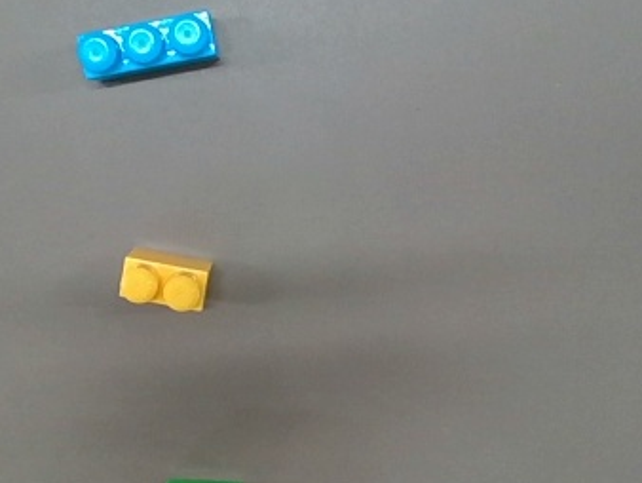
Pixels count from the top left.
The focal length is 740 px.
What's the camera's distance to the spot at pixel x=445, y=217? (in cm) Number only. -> 58.4
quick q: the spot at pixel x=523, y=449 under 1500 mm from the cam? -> Yes.
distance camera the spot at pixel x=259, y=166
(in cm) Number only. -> 56.5
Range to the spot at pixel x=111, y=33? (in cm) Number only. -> 49.6
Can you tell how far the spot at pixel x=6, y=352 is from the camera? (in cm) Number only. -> 57.7
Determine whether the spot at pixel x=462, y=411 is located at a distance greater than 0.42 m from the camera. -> Yes.
